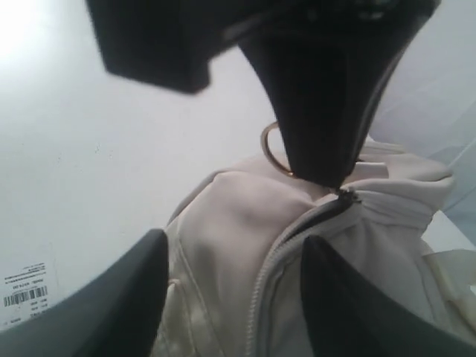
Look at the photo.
Looking at this frame, should the TCP go left to align with the barcode tag @ (28, 282)?
a) Yes b) No
a)
By how much should the gripper move forward to bring its tips level with the barcode tag @ (28, 282)?
a) 8.0 in b) 5.7 in
b)
In the end effector's frame, where vertically is the barcode tag @ (28, 282) compared with the gripper's line of pointing?
a) up by 4.8 in b) down by 4.8 in
b)
